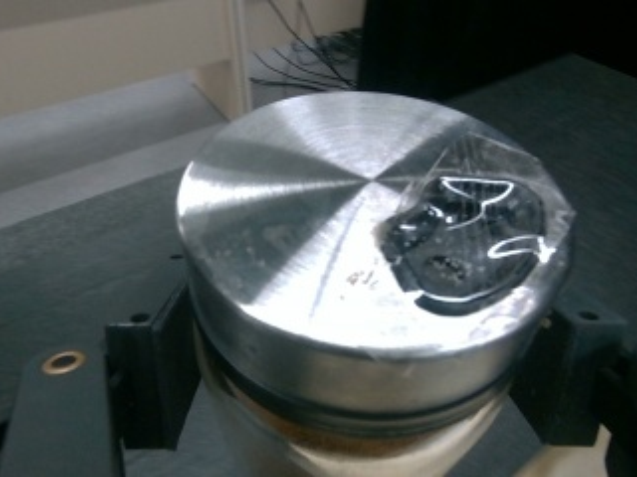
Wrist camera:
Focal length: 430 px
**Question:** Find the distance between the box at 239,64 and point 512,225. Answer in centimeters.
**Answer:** box not visible

**Question:** What is the depth value of point 40,167? Answer in centimeters.
**Answer:** around 156.7 centimeters

**Question:** i need the depth for the lid at 335,221
Answer in centimeters.
**Answer:** around 6.5 centimeters

